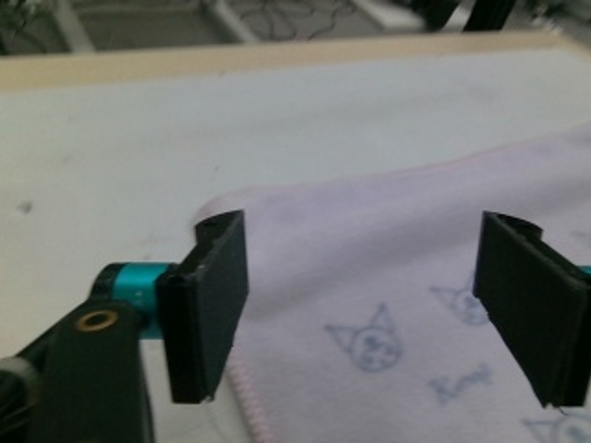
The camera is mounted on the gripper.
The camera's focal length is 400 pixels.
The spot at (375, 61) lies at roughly 0.325 meters from the camera.
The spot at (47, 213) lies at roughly 0.179 meters from the camera.
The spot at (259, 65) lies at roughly 0.302 meters from the camera.
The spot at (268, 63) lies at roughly 0.308 meters from the camera.
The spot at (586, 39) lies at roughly 2.388 meters from the camera.
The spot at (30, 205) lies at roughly 0.181 meters from the camera.
